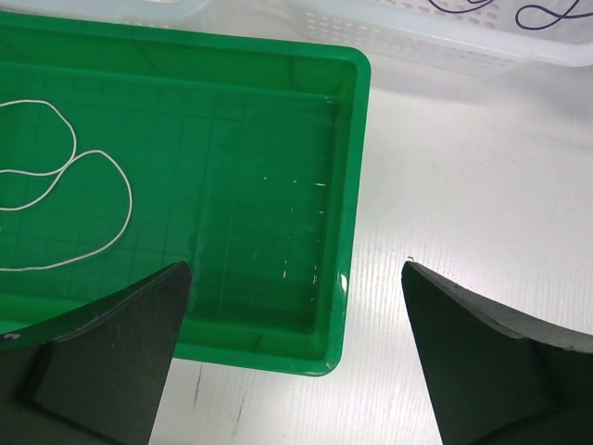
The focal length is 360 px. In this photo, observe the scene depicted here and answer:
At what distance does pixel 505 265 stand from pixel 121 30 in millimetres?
374

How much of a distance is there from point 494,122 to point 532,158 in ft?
0.155

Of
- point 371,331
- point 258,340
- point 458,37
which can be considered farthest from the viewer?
point 371,331

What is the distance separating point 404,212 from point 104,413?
11.20 inches

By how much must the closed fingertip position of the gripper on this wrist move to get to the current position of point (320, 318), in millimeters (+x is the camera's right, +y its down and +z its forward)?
(19, 57, 149)

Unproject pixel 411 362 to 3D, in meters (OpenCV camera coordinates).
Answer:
(0.099, 0.117, 0.315)

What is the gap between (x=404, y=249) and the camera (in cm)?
32.3

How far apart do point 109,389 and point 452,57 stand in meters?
0.328

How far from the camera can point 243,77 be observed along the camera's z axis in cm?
32.1

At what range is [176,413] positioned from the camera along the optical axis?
31.6 cm

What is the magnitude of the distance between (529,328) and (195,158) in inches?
11.99

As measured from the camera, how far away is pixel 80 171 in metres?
0.333

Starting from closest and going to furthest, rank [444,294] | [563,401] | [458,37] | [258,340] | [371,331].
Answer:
[563,401]
[444,294]
[458,37]
[258,340]
[371,331]

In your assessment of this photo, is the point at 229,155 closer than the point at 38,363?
No

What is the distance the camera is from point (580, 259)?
12.57 inches

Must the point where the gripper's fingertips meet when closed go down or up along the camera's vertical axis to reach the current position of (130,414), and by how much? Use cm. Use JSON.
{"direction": "down", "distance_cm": 3.4}

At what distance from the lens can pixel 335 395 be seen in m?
0.315

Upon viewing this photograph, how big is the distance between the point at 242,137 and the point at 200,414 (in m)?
0.249

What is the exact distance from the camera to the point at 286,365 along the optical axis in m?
0.257

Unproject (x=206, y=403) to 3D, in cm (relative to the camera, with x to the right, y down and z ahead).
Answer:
(-8.1, 15.3, 31.6)

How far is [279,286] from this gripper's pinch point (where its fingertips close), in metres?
0.176

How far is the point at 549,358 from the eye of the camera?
6.2 cm

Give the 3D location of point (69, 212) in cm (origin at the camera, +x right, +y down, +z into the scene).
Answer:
(-20.9, -1.4, 32.9)

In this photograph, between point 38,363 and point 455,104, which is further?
point 455,104

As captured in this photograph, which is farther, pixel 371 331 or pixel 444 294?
pixel 371 331

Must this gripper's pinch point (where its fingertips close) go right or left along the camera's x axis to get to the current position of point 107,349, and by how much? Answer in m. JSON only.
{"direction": "left", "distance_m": 0.044}

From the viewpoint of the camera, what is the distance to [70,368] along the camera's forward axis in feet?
0.241
